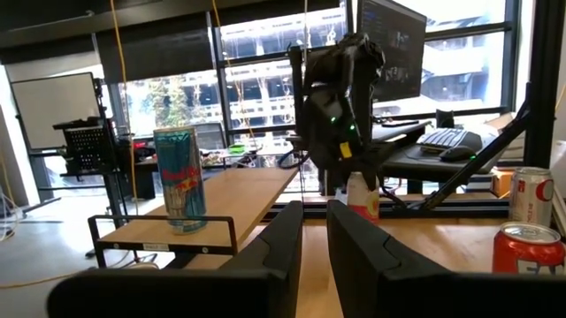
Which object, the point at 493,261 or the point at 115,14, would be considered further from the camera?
the point at 115,14

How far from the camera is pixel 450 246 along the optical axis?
547 millimetres

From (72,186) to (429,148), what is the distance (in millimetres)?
4180

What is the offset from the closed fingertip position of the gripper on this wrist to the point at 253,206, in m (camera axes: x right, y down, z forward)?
(-0.061, 0.050, 0.340)

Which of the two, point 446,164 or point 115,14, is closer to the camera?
point 446,164

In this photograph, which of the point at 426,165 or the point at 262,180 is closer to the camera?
the point at 262,180

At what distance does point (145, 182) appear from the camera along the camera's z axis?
2.868 meters

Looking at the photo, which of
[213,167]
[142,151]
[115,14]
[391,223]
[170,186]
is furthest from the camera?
[115,14]

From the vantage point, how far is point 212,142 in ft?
11.369

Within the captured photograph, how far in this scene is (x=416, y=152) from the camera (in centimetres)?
106.2

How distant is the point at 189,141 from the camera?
352mm

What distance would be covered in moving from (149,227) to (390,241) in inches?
15.43

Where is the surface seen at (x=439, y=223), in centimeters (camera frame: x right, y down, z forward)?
(35.0, 13.9, 64.5)

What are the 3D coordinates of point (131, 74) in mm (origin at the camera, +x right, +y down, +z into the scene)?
(-1867, -1058, 3441)

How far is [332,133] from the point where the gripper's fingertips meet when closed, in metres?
0.381

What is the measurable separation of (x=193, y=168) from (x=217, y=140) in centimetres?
318.2

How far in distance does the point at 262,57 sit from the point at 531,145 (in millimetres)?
2988

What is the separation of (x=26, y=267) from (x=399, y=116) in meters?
3.821

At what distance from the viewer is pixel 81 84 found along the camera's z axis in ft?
10.293

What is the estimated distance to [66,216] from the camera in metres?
3.459

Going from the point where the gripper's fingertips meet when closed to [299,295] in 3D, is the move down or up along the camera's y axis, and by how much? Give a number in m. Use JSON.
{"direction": "down", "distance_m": 0.194}

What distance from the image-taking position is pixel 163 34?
3.291 metres

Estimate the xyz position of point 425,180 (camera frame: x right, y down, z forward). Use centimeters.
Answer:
(44.4, 5.9, 90.2)

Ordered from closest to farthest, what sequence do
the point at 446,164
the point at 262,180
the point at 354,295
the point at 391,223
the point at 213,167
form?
1. the point at 354,295
2. the point at 262,180
3. the point at 391,223
4. the point at 446,164
5. the point at 213,167

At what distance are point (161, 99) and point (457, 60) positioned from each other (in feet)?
11.113

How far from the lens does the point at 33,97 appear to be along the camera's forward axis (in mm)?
3289

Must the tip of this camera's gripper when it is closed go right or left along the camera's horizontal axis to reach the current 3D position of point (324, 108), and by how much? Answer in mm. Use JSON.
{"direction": "right", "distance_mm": 52}
